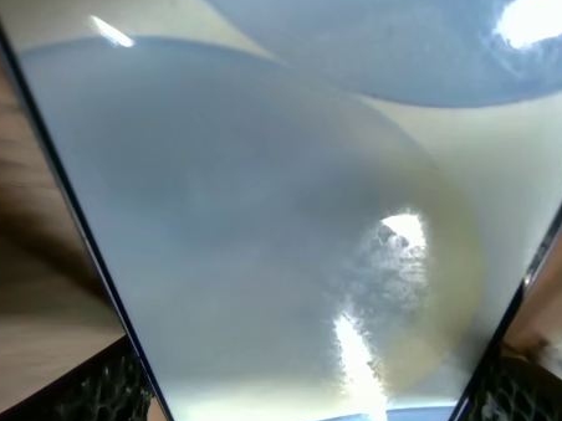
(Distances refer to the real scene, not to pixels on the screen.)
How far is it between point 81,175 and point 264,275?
3.5 centimetres

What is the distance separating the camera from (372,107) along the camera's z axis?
0.198 ft

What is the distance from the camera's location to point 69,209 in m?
0.074

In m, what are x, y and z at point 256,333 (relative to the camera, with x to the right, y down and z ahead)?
(-0.005, 0.025, 0.084)

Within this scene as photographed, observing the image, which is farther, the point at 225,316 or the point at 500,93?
the point at 225,316

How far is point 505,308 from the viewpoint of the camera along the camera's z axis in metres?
0.082

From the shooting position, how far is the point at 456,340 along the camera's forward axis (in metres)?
0.085

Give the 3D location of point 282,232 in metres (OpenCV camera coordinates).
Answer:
(0.001, 0.004, 0.073)

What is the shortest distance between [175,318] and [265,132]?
0.141ft

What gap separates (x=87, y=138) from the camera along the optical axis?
0.211ft

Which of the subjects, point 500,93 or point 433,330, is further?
point 433,330

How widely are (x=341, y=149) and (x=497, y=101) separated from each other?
0.085ft

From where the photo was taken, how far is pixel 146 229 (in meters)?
0.073

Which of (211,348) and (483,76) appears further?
(211,348)

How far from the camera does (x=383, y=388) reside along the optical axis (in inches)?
3.62

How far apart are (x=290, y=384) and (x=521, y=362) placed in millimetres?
49

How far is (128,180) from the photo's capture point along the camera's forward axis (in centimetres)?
6.8

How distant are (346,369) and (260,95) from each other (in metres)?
0.063

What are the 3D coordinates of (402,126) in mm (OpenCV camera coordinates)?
(19, -13, 62)

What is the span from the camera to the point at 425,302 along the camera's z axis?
0.081 meters
